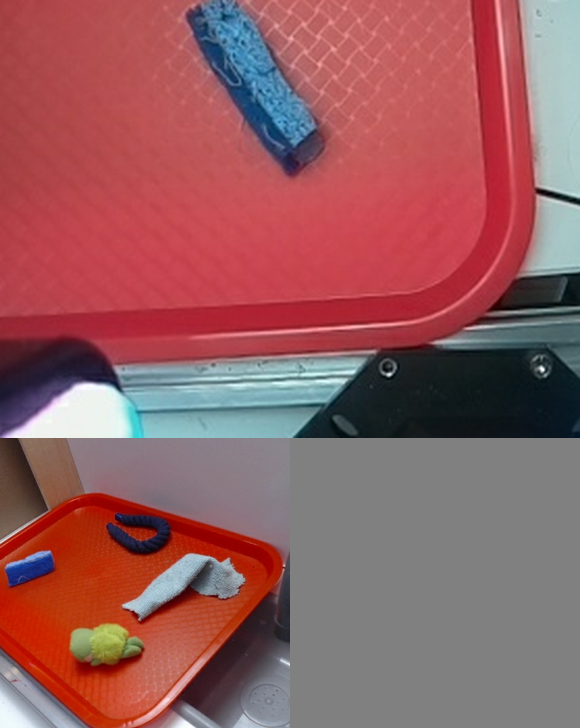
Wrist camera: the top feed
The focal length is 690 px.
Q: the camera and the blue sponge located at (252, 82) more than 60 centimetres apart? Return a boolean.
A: false
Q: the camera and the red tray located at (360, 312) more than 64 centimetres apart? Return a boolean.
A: false
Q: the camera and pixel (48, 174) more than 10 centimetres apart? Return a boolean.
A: true
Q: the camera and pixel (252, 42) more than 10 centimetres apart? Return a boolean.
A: true
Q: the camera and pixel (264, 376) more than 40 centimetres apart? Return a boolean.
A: false
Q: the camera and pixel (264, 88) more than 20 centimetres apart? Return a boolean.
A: true
